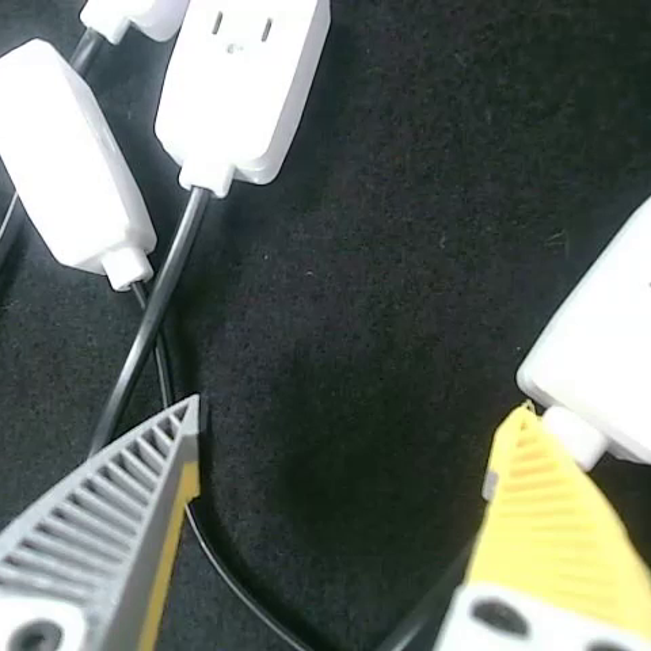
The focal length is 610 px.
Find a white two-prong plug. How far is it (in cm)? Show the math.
Pixel: (64, 162)
Edge pixels: (11, 52), (125, 289)
Apparent size = sqrt((125 - 11)^2 + (289 - 52)^2) = 263 px
Physical size ≈ 5.9 cm
Depth = focal length * physical size / apparent size = 610 * 5.9 / 263 = 13.7 cm
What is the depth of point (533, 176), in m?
0.141
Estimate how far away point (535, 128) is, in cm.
14.2
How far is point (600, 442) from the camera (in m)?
0.116
